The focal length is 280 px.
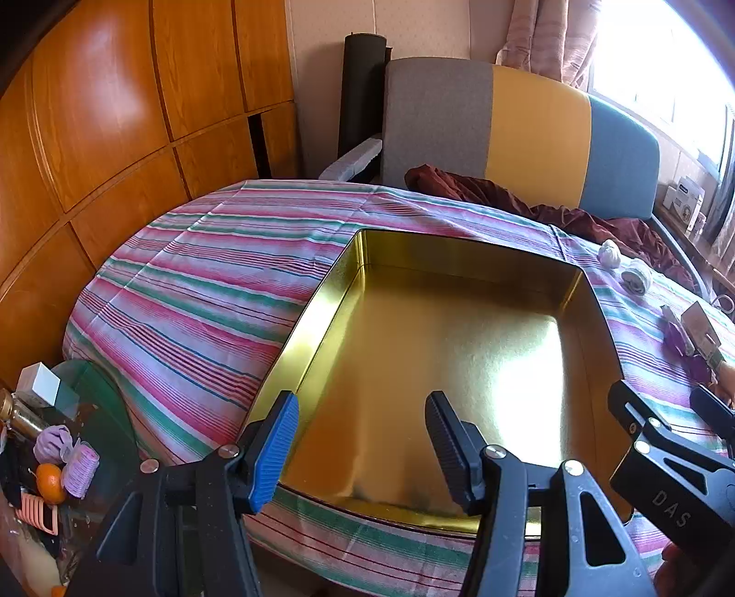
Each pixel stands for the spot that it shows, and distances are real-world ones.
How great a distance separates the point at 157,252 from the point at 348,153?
61.8 cm

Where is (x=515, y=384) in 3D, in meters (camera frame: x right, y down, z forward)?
(0.141, 0.058, 0.227)

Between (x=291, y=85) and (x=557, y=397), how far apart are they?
4.921ft

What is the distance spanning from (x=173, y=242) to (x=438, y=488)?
57.6cm

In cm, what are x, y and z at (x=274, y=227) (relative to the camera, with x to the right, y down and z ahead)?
(-14.6, -15.6, 44.0)

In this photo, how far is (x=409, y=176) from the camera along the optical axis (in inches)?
22.10

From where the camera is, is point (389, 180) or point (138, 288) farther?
point (389, 180)

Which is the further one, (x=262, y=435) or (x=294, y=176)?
(x=294, y=176)

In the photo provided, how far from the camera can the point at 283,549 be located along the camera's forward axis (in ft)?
0.49

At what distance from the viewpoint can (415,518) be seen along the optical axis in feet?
0.53

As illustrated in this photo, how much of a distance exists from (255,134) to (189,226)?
68.2 cm

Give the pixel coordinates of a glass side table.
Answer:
[92,404]

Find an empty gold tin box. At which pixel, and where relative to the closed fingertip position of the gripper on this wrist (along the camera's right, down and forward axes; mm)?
(441, 368), offset (73, 8, 115)

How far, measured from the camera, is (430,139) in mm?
821

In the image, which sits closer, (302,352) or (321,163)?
(302,352)

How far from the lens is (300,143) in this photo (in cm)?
119.5

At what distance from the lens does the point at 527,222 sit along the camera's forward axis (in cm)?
42.4

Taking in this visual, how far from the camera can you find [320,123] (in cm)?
111.8

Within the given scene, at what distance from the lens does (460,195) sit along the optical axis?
0.53m
